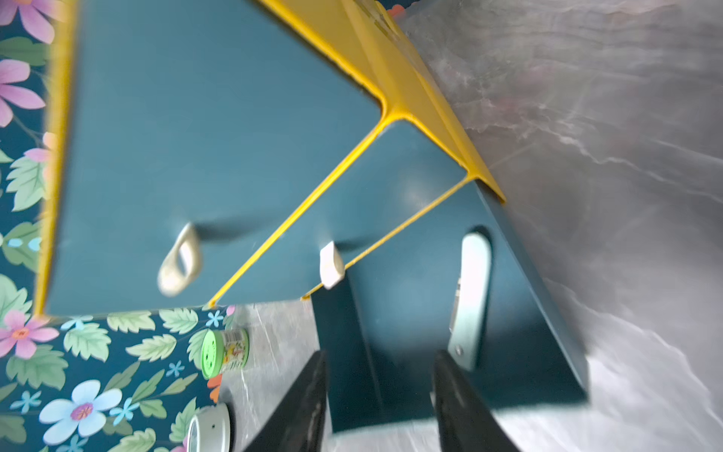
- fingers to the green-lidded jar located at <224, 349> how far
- approximately 42.5 centimeters
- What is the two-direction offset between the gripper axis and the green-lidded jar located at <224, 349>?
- 24.3 centimeters to the left, 27.3 centimeters down
